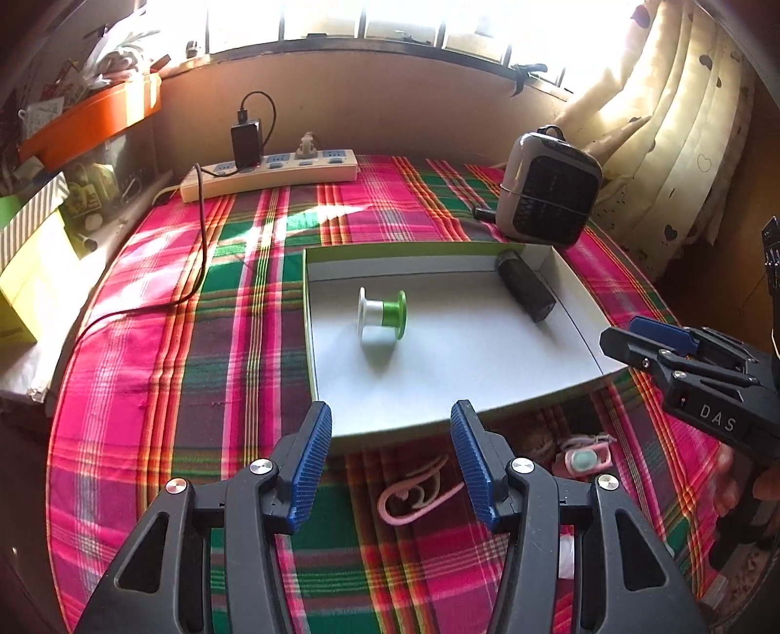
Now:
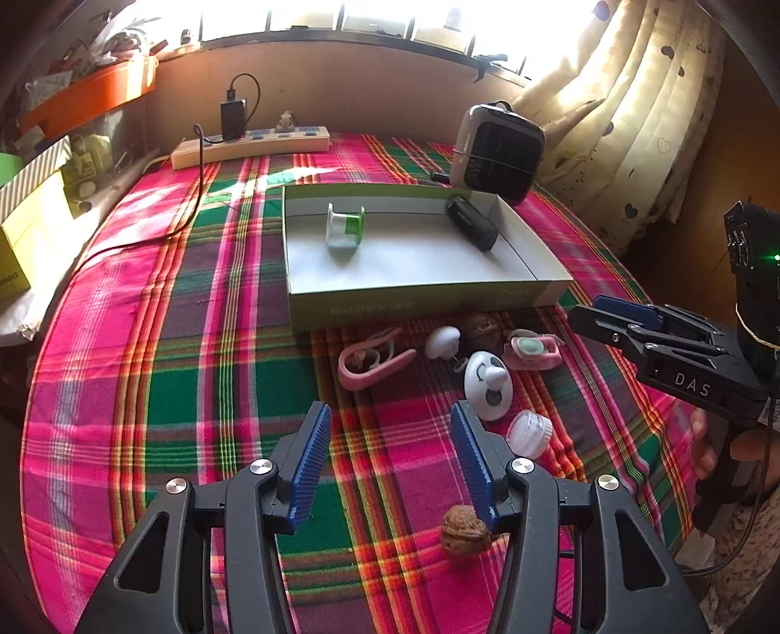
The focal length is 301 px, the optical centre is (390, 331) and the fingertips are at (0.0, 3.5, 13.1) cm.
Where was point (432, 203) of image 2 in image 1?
[480, 260]
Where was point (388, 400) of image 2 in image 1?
[431, 532]
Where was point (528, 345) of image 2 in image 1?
[582, 460]
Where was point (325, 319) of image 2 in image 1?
[362, 448]
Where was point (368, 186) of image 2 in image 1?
[406, 243]
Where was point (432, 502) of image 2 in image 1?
[465, 623]
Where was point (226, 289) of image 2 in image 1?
[244, 388]
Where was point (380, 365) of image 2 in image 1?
[424, 506]
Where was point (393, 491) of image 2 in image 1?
[429, 617]
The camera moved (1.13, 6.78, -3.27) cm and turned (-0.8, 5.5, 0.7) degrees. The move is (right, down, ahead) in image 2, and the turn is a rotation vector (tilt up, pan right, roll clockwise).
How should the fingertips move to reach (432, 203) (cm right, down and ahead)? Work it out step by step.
Match in image 1: (480, 260)
Lens distortion: too large to triangulate
Depth by eye ~ 30.1 cm
Right of the camera ~ 4.6 cm
Down from the camera ~ -13.8 cm
Offset = (right, down, depth) - fingertips = (4.6, -13.8, 30.1) - (0.0, 3.5, 13.1) = (4.6, -17.3, 17.0) cm
Between the fingers? no
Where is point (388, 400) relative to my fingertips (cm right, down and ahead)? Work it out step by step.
Match in image 1: (431, 532)
Lens distortion: too large to triangulate
Depth by eye ~ 17.4 cm
Right of the camera = (x - centre x) * depth / focal length = (388 - 390) * 17.4 / 301 = -0.1 cm
Down from the camera = (y - centre y) * depth / focal length = (400 - 331) * 17.4 / 301 = 4.0 cm
Offset = (right, down, depth) - fingertips = (-0.1, 4.0, 17.4) - (0.0, 3.5, 13.1) = (-0.1, 0.5, 4.3) cm
Between the fingers? no
